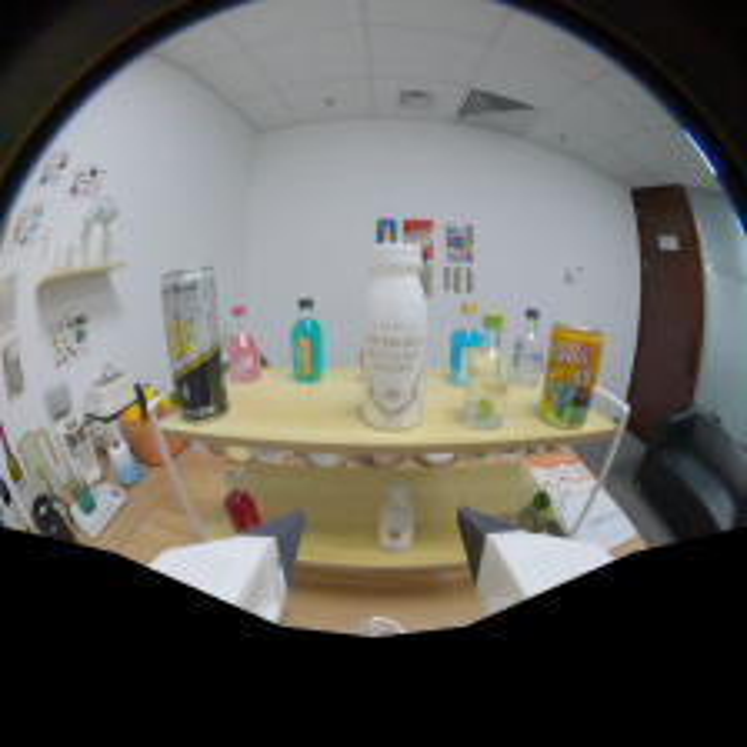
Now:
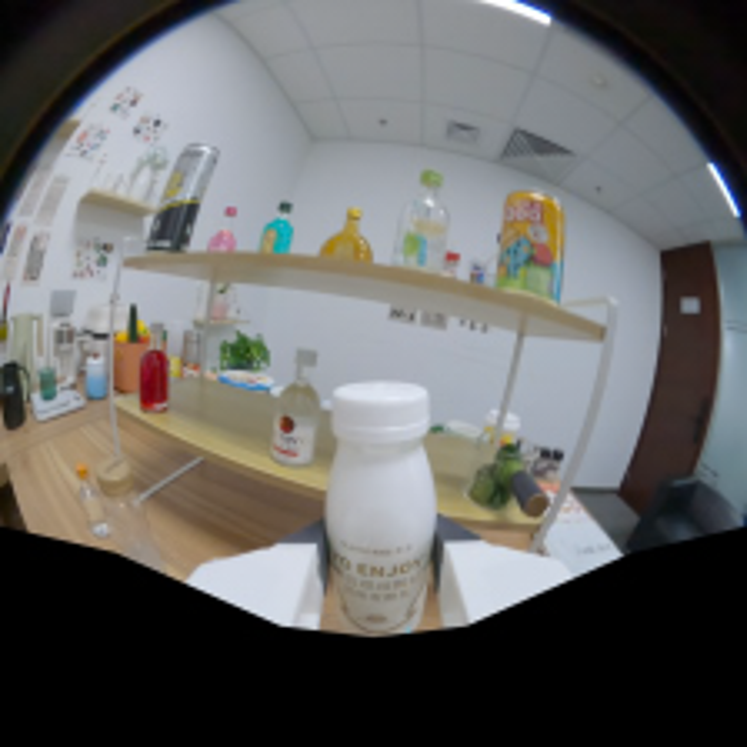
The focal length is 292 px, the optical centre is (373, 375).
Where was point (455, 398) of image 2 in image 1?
hidden
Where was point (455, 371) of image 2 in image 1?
[446, 337]
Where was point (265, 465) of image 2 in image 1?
[380, 559]
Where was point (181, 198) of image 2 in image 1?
[200, 353]
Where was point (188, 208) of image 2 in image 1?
[213, 360]
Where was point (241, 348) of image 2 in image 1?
hidden
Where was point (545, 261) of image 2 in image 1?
[583, 399]
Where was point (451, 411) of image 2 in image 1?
hidden
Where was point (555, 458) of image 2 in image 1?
hidden
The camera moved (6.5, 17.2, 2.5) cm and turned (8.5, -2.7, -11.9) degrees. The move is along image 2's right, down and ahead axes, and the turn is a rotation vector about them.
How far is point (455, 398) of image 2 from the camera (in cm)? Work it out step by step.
Match in image 1: hidden, so can't triangulate
Depth by eye ≈ 202.8 cm
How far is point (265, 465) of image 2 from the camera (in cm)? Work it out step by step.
Match in image 1: (380, 559)
Lens distortion: too large to triangulate
Depth by eye ≈ 22.7 cm
